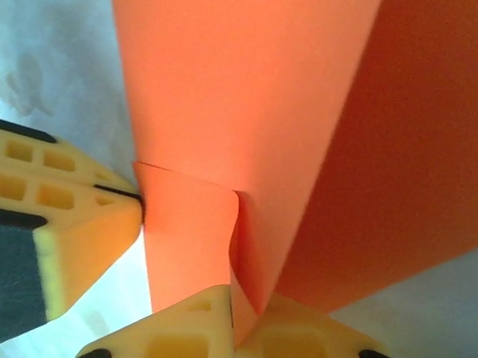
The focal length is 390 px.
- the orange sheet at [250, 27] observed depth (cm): 9.0
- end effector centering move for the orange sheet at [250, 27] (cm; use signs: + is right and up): 0.3, 6.0
